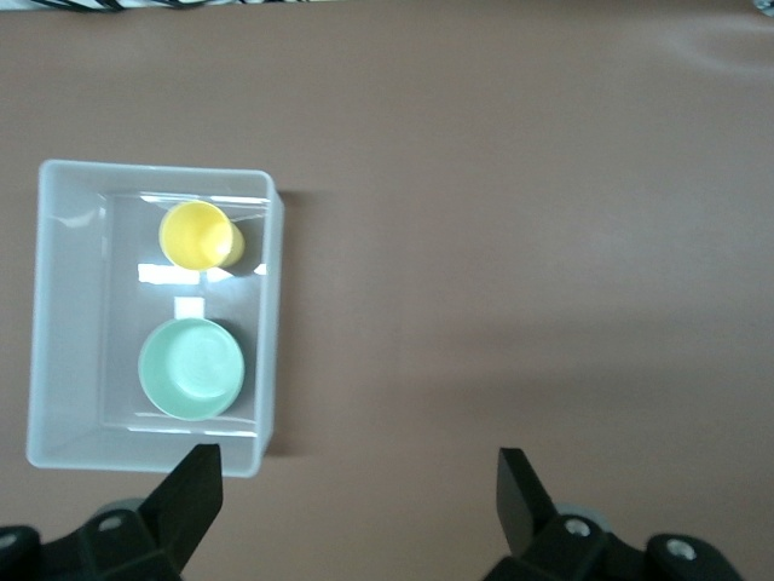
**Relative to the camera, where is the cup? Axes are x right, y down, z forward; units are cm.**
(-22.9, -7.2, 56.1)

